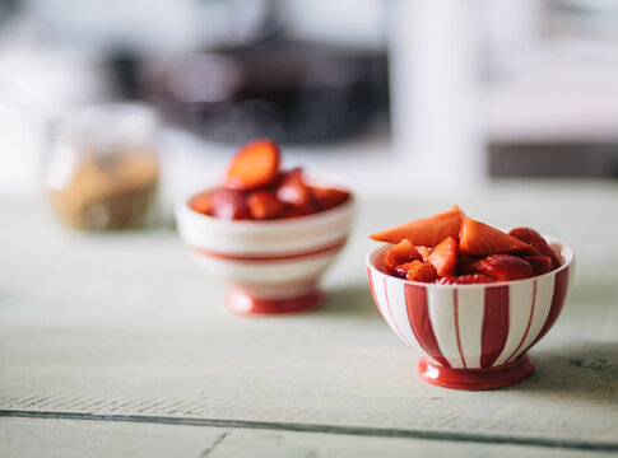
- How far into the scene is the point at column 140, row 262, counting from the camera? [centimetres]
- Approx. 96.4 centimetres
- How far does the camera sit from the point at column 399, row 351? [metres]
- Approx. 0.744 metres
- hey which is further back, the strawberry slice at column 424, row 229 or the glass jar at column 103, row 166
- The glass jar
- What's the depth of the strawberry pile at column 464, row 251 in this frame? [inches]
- Approx. 26.5 inches
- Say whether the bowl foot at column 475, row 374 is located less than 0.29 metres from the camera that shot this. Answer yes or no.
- No
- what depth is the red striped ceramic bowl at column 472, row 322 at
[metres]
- Approx. 0.657 metres
